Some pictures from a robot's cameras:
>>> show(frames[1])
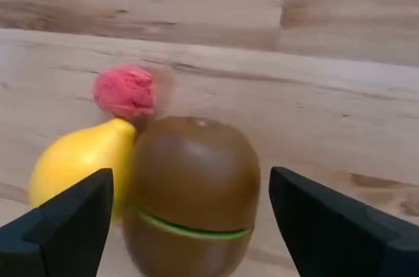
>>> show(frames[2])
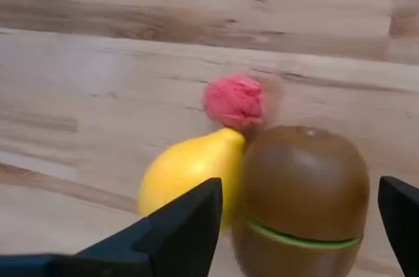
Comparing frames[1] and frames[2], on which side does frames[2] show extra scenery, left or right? Left.
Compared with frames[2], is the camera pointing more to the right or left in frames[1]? Right.
